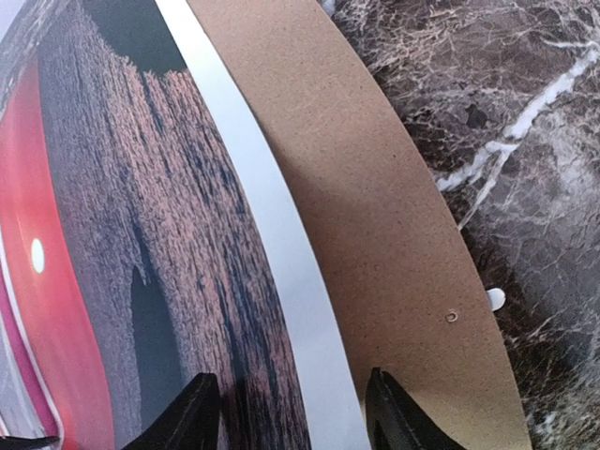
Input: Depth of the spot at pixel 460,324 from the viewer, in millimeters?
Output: Roughly 90 mm
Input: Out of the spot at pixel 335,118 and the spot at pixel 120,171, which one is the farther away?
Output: The spot at pixel 120,171
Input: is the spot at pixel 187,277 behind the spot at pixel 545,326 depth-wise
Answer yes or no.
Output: Yes
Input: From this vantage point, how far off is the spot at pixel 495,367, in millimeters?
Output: Roughly 85 mm
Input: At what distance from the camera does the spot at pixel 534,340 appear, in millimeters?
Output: Roughly 84 mm
